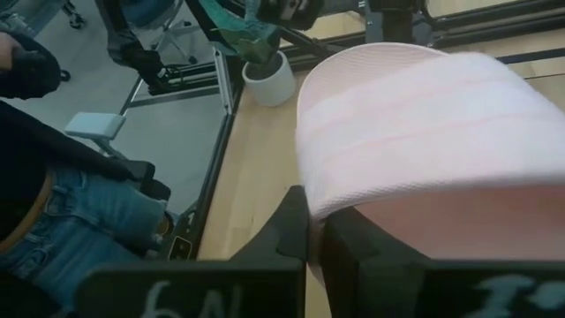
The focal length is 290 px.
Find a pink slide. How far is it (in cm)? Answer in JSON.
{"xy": [430, 135], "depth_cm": 8.2}
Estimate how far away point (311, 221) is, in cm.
8.9
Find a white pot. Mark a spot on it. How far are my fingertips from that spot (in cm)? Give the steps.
Where the fingertips would meet: pixel (310, 206), depth ≈ 10.9 cm
White pot: pixel (274, 88), depth ≈ 58.7 cm
Forward = object depth - fingertip depth = 58.7 - 10.9 = 47.8 cm
Right of the fingertips ≈ -2.7 cm
Down from the fingertips ≈ -15.9 cm
Distance = √(forward² + right² + down²) = √(47.8² + (-2.7)² + (-15.9)²) = 50.4 cm
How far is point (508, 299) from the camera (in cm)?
3.6
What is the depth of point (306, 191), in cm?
9.4
